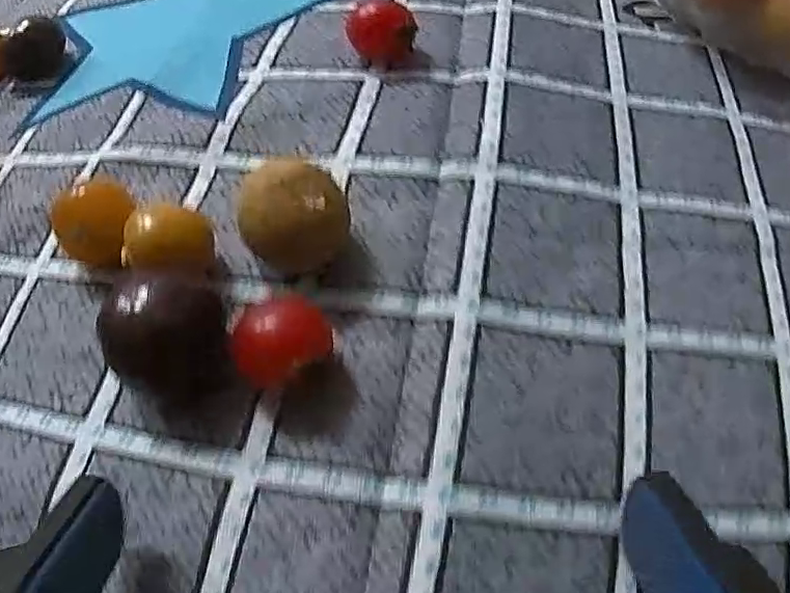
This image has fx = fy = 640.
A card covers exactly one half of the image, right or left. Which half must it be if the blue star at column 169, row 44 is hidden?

left

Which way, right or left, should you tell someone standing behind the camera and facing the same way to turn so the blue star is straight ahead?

left

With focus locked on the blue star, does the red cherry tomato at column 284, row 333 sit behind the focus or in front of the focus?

in front of the focus

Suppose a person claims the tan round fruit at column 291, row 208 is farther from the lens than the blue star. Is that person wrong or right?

wrong

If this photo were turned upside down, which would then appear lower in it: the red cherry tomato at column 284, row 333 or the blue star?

the blue star

